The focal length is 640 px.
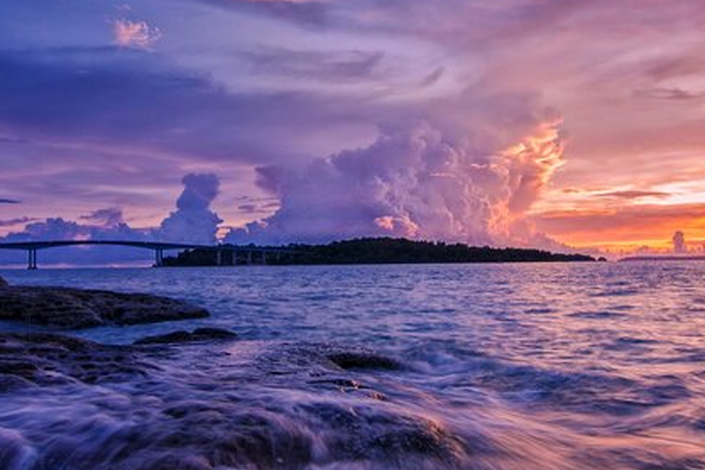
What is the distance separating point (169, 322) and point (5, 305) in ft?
17.0

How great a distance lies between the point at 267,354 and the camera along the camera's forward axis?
38.7 ft

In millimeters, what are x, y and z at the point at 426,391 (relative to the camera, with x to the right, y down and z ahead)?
(1184, 2506, 10204)

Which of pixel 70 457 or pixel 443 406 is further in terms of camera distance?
pixel 443 406

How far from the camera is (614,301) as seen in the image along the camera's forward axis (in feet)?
105

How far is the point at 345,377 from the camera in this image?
9.66 metres

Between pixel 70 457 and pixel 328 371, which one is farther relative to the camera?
pixel 328 371

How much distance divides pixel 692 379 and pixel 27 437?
10.4 meters

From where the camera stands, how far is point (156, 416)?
21.9 feet

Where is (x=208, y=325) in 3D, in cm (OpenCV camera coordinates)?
(-462, 292, 2047)

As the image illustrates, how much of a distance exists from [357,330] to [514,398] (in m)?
9.89

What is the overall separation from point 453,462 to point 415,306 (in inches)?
928

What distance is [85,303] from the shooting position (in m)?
20.2

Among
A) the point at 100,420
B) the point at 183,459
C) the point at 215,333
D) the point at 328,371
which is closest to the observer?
the point at 183,459

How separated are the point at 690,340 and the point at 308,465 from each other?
14.1 metres

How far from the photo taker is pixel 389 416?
714cm

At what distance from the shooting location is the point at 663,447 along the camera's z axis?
7.20 meters

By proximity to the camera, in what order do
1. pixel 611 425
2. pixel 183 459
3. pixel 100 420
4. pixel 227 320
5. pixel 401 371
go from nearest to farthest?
pixel 183 459, pixel 100 420, pixel 611 425, pixel 401 371, pixel 227 320

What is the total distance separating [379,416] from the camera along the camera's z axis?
7.15 meters

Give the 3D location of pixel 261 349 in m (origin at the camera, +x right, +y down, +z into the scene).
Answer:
(-1.79, 2.25, 12.51)

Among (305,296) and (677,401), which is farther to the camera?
(305,296)

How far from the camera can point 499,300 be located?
34.6 meters

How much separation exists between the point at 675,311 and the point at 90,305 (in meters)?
21.8
